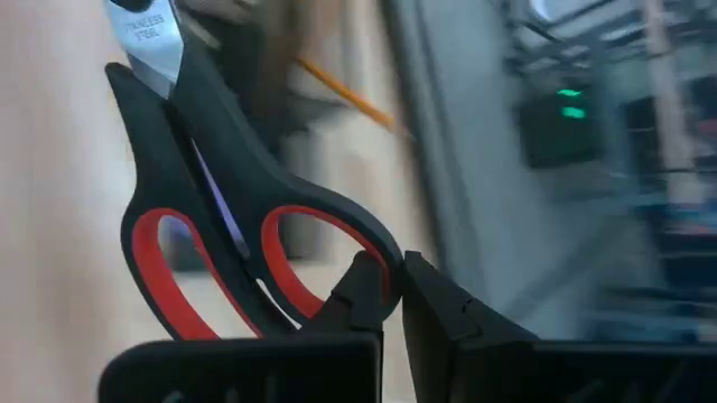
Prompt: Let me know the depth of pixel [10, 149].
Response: 0.206 m

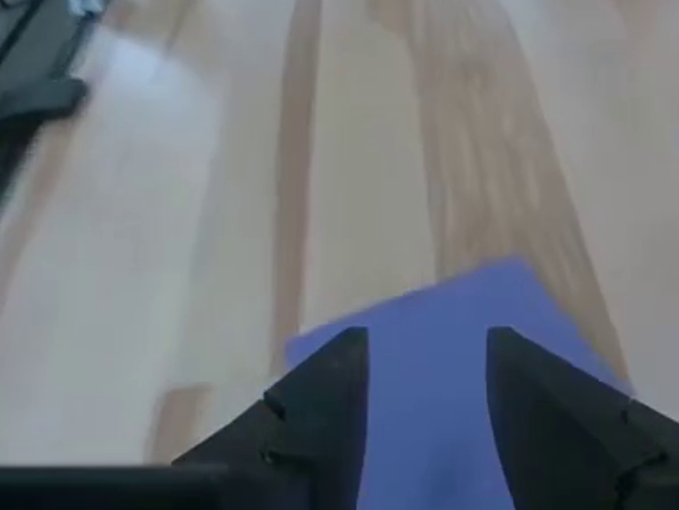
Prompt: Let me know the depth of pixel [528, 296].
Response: 0.166 m

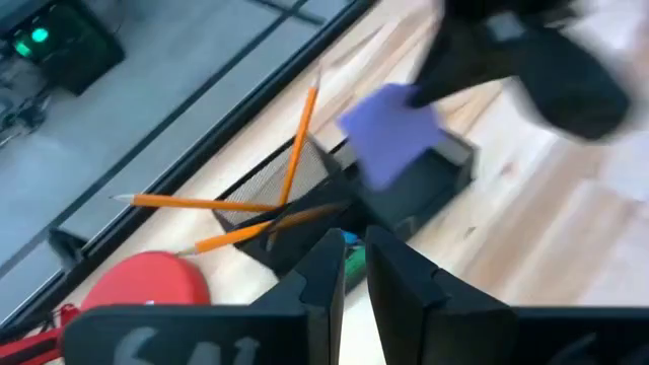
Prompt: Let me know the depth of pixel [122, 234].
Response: 0.403 m

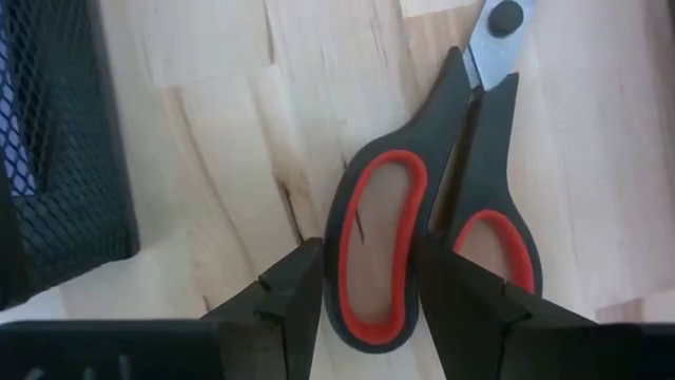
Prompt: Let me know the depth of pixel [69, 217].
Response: 0.092 m

